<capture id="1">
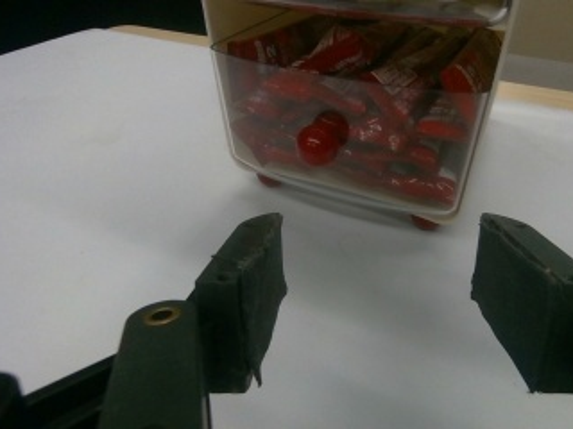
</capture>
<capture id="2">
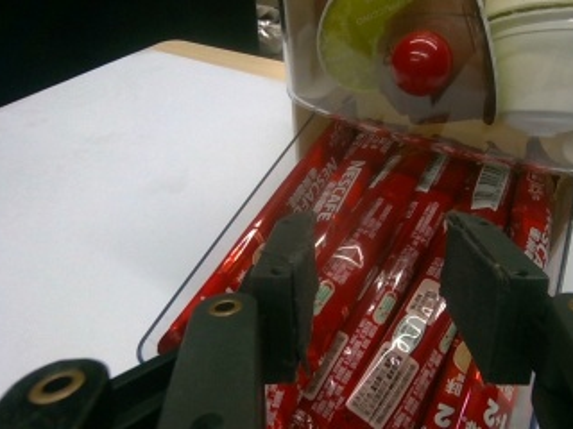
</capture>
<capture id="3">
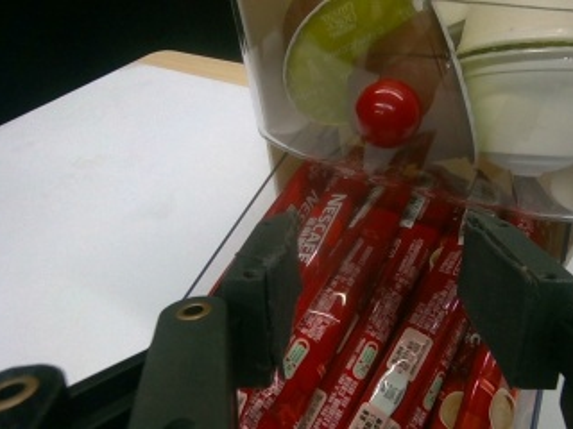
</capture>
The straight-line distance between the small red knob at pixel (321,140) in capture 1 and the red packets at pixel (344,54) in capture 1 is 4.4 centimetres.
